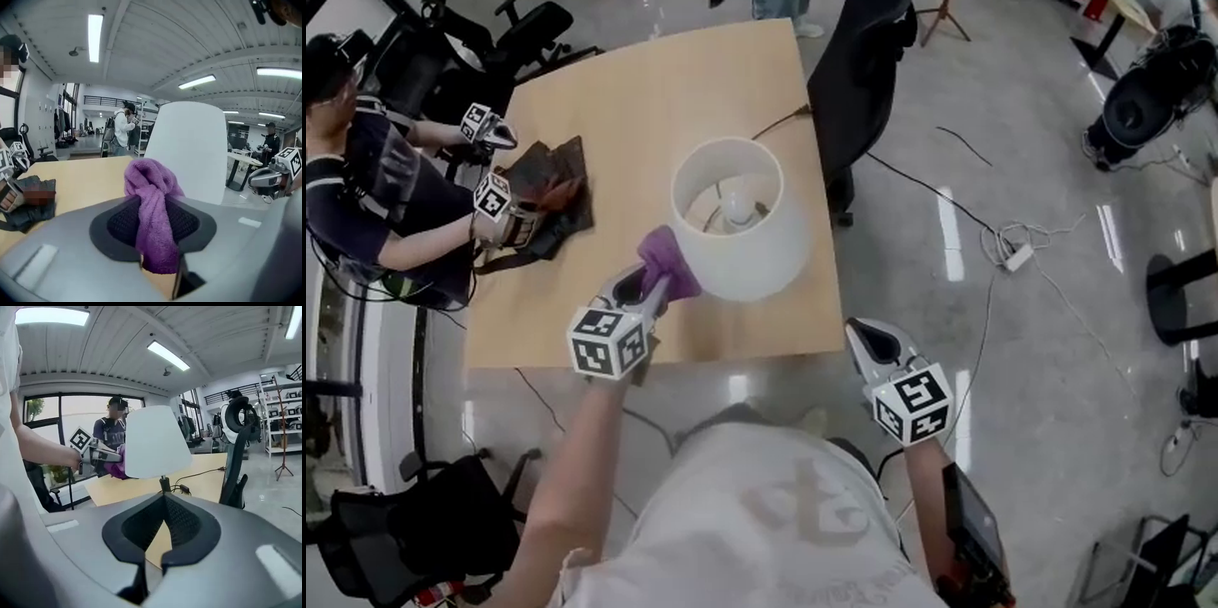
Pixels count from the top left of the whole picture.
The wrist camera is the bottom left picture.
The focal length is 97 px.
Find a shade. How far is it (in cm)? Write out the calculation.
Location: (155, 442)
Edge pixels: (151, 406), (159, 477)
Span in the image = √((159 - 151)² + (477 - 406)²) = 71 px
Real span ≈ 16.9 cm
Depth = focal length × real span / span in the image = 97 × 16.9 / 71 = 23.1 cm
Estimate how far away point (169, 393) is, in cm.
398.6
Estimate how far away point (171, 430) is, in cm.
23.9
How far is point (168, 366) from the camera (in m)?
2.276
